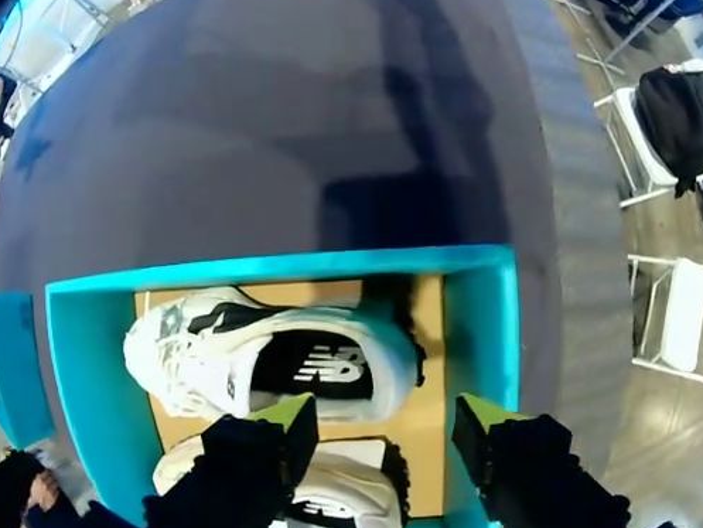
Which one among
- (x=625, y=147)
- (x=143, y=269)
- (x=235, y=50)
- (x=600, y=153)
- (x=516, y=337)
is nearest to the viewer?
(x=516, y=337)

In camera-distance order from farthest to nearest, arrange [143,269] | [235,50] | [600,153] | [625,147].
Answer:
[625,147] > [235,50] > [600,153] > [143,269]

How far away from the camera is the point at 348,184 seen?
285mm

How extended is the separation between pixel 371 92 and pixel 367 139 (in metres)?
0.062

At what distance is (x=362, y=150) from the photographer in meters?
0.286

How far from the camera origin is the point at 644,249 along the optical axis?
93.4cm

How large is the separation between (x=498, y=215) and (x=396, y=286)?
0.125 meters

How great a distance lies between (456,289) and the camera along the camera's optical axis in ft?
0.719

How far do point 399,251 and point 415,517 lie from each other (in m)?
0.316

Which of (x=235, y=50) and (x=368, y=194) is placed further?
(x=235, y=50)

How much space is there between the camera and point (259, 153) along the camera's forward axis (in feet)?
0.974

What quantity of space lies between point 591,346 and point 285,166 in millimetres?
391

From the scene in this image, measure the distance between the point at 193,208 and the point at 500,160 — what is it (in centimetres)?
33.6

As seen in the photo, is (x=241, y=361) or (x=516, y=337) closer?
(x=516, y=337)

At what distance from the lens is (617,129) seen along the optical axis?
970 millimetres

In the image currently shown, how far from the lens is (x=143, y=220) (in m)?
0.308

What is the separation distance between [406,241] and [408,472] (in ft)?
0.777

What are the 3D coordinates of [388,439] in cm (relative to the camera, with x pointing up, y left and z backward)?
(-17.2, -3.2, -25.7)

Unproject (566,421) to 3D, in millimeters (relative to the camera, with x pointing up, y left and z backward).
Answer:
(-179, -242, -242)

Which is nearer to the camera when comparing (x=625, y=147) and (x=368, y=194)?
(x=368, y=194)

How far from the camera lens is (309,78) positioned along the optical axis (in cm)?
30.0

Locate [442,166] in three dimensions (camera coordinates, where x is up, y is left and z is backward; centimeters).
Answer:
(9.9, -8.8, -27.9)

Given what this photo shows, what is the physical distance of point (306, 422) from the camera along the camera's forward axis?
0.309 feet
